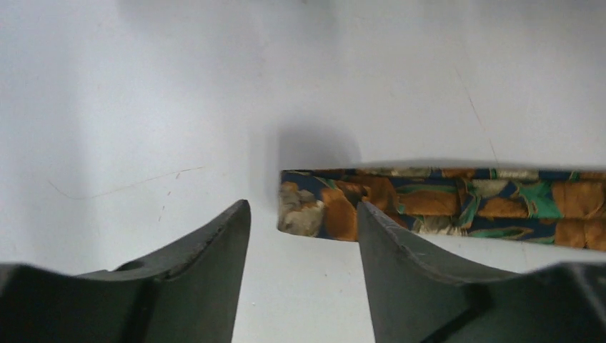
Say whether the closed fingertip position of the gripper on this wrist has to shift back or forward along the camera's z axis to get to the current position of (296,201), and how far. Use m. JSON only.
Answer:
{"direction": "forward", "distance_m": 0.097}

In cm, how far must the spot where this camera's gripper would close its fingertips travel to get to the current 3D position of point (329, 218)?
9.5

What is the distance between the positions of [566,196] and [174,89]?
378mm

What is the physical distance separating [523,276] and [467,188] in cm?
25.1

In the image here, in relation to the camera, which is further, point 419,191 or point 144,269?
point 419,191

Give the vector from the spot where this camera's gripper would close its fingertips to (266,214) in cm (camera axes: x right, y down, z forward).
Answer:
(-3.4, 2.3, 14.6)

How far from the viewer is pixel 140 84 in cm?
31.2

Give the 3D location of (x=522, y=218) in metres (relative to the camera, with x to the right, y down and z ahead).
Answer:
(0.190, 0.040, 0.266)

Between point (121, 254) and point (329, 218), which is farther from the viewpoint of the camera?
point (121, 254)

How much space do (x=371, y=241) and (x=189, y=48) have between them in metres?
0.286

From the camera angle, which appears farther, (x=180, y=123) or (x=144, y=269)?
(x=180, y=123)

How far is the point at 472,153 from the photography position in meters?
0.283

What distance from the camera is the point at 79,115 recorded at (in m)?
0.315

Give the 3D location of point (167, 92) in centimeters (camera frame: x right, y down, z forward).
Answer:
(-13.9, -8.1, 31.0)

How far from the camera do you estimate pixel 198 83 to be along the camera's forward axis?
308mm

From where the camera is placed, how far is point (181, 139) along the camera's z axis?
0.306 meters

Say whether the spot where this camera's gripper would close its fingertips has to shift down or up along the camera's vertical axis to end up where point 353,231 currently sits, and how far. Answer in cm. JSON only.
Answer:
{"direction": "down", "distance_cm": 2.9}

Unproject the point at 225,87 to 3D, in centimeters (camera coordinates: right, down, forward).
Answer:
(-7.9, -8.4, 30.5)

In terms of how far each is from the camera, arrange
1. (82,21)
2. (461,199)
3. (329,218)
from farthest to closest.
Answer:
(82,21)
(461,199)
(329,218)

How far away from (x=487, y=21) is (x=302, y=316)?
32.9 centimetres

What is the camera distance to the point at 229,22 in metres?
0.309

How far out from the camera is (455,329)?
0.057 metres

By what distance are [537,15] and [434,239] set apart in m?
0.231

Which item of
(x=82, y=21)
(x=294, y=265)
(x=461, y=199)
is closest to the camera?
(x=461, y=199)

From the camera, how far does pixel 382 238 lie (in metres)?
0.098

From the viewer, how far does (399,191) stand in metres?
0.274

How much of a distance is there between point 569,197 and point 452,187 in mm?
102
